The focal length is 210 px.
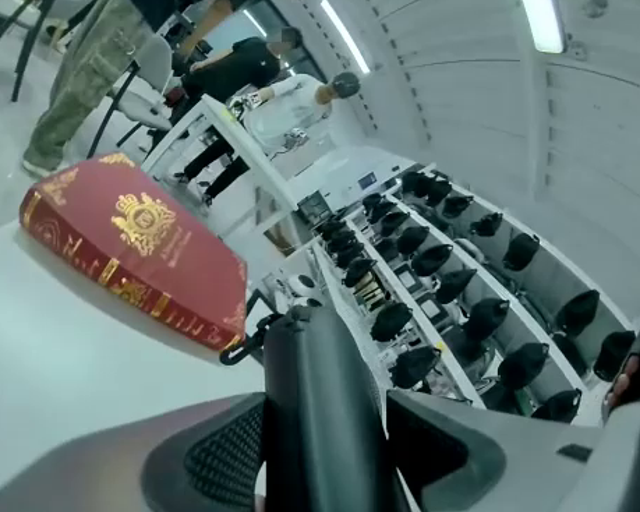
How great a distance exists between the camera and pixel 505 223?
42.80 inches

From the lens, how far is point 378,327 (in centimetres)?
104.4

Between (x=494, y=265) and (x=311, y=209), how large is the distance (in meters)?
4.270

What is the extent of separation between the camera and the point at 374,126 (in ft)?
14.465

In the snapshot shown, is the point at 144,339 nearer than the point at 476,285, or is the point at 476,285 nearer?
the point at 144,339

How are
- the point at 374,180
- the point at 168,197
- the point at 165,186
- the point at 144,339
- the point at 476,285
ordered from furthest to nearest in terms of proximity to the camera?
the point at 374,180, the point at 165,186, the point at 476,285, the point at 168,197, the point at 144,339

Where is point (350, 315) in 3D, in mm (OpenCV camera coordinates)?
(211, 408, 1385)

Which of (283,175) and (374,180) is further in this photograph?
(374,180)

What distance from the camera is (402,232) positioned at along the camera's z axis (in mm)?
1455

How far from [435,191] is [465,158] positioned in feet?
5.647

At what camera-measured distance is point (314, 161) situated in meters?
4.310

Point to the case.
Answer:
(322, 441)

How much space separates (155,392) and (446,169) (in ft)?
11.868

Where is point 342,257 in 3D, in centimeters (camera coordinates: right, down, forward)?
(16.2, 0.8, 152.6)

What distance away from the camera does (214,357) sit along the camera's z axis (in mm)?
228

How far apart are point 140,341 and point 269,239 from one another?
2.986 meters

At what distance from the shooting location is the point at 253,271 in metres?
2.086

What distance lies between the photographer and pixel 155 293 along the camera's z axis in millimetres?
173
